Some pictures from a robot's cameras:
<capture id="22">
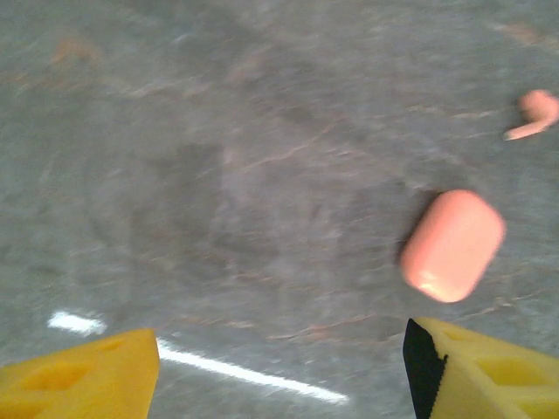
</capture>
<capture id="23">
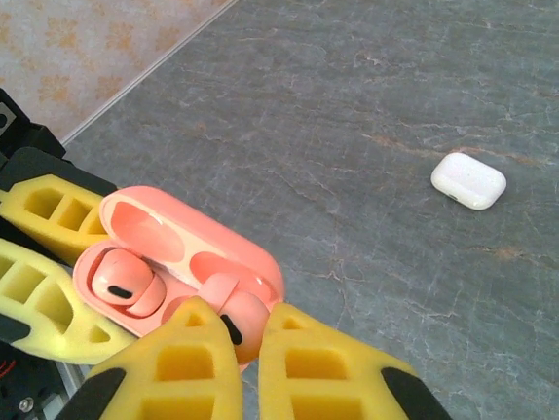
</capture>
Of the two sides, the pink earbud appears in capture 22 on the right.
